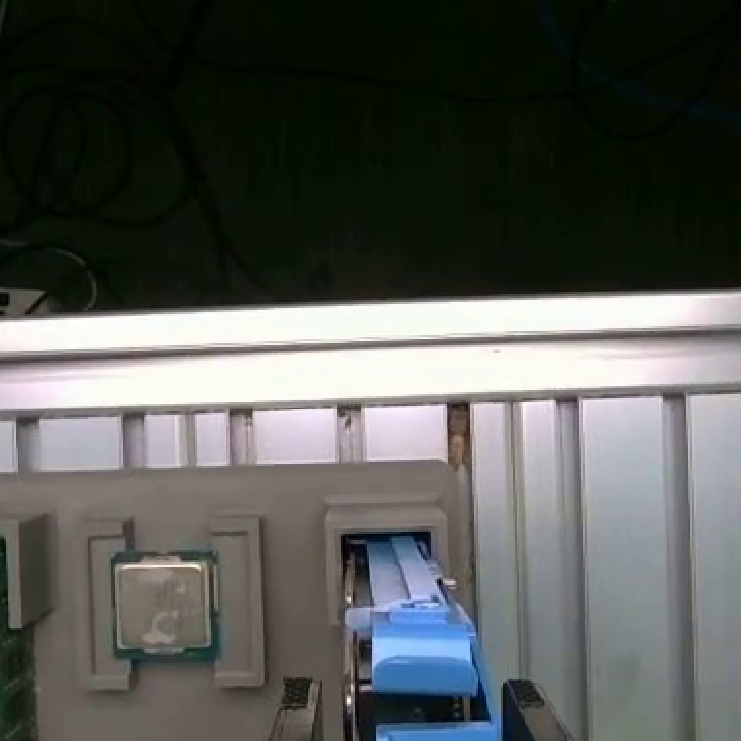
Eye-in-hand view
| range to the memory stick | 25.5 cm. |
| the processor chip vs the disk closest | The disk. |
| depth of the grey holder plate | 27.4 cm. |
| the processor chip breadth | 3.6 cm. |
